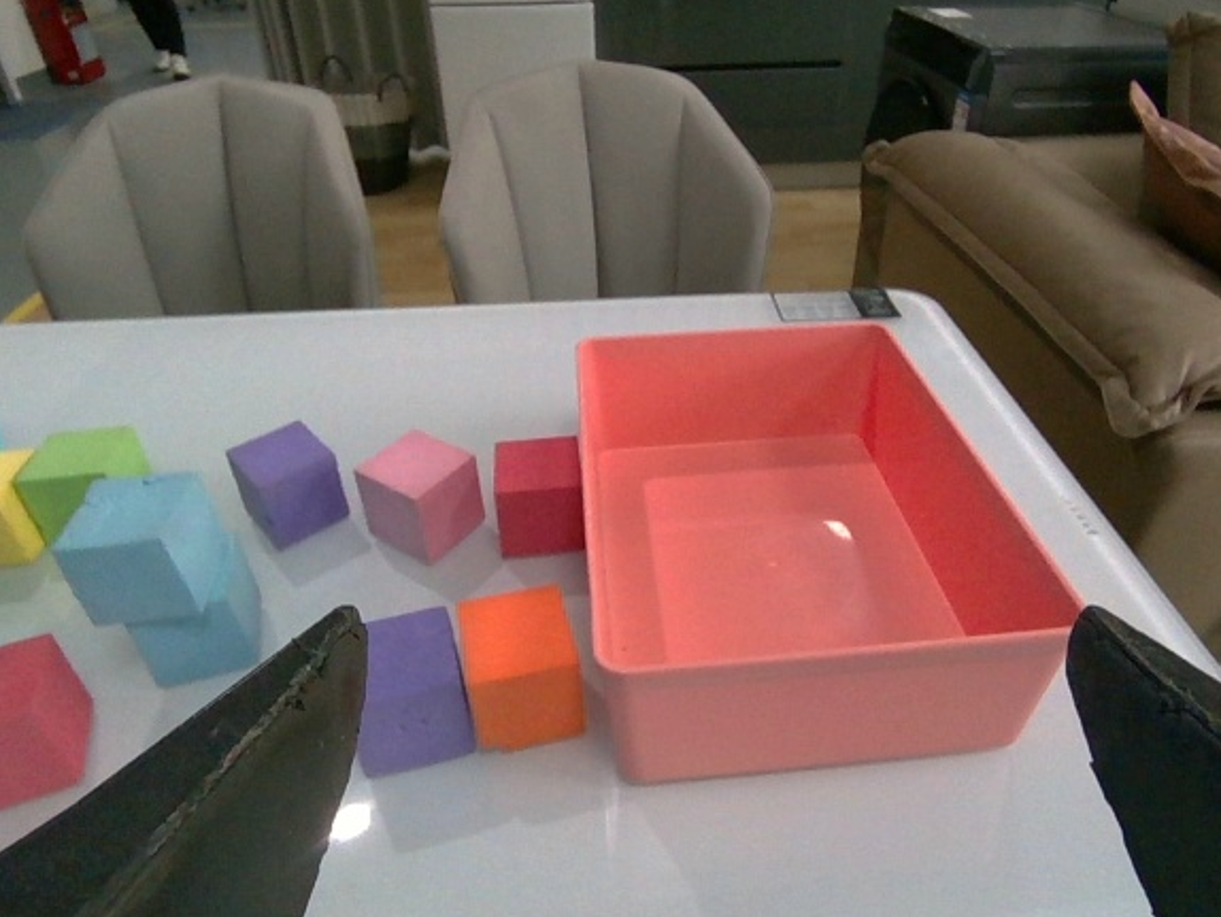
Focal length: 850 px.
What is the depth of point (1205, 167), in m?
1.169
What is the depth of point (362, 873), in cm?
41.1
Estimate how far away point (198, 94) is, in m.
1.139
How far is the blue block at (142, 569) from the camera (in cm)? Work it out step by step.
Actual span: about 7.9 cm
Endpoints: (136, 478), (146, 620)
Span in pixels = sqrt((146 - 136)^2 + (620 - 478)^2) = 142 px
Depth = focal length * actual span / span in pixels = 850 * 7.9 / 142 = 47.3 cm
